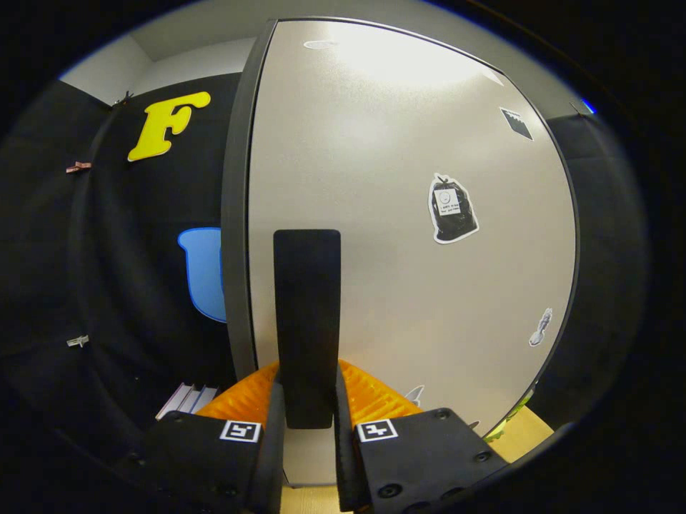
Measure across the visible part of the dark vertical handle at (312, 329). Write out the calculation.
Actual size ≈ 2.8 cm
Edges: (277, 329), (339, 329)
Apparent size = 339 - 277 = 62 px
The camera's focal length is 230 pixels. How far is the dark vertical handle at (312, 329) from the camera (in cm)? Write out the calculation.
Depth = focal length · actual size / apparent size = 230 · 2.8 / 62 = 10.4 cm
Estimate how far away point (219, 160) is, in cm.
56.1
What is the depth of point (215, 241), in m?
0.574
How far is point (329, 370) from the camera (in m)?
0.104
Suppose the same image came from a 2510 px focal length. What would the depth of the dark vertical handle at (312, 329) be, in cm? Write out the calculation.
Depth = focal length · actual size / apparent size = 2510 · 2.8 / 62 = 113.4 cm
